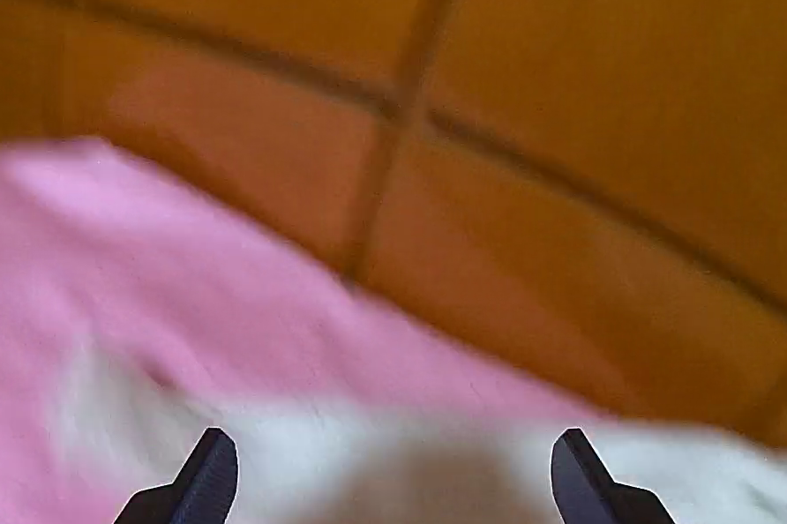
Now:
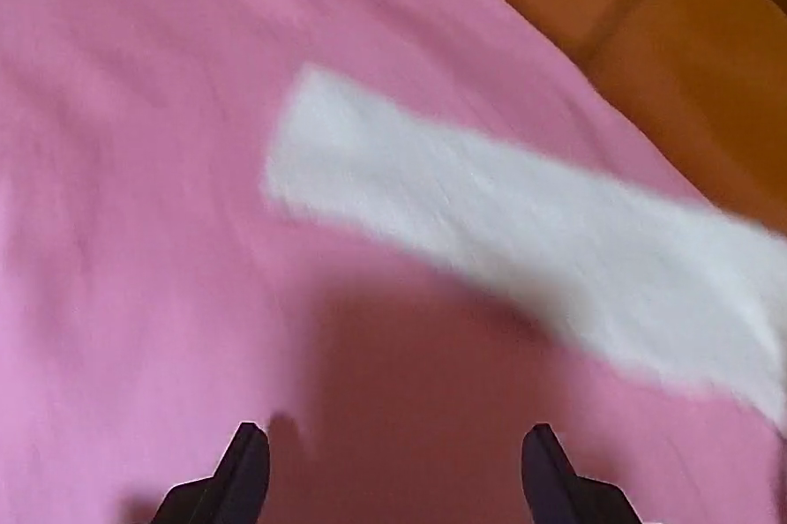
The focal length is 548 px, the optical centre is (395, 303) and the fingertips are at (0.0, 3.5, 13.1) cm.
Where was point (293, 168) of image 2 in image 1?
[65, 471]
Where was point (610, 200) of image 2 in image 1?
[356, 426]
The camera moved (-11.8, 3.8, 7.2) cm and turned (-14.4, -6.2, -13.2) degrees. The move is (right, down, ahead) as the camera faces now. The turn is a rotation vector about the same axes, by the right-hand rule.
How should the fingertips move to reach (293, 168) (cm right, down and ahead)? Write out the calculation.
In image 1: (65, 471)
Lens distortion: too large to triangulate
Depth by eye ≈ 20.0 cm
Right of the camera ≈ -3.9 cm
Down from the camera ≈ -5.1 cm
From the fingertips = (right, down, depth) - fingertips = (-3.9, -5.1, 20.0) - (0.0, 3.5, 13.1) = (-3.9, -8.6, 6.9) cm
Between the fingers? no
